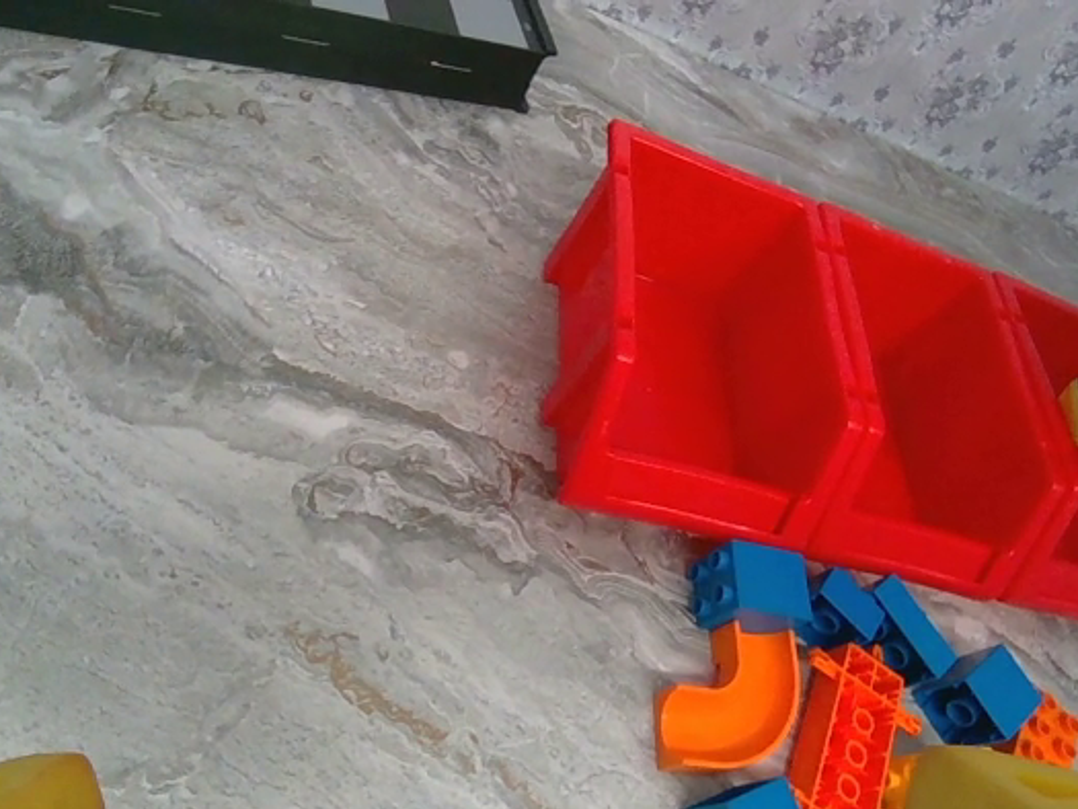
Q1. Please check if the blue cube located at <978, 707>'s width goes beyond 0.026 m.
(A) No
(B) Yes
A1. B

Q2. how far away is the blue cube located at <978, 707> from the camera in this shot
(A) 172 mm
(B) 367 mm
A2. B

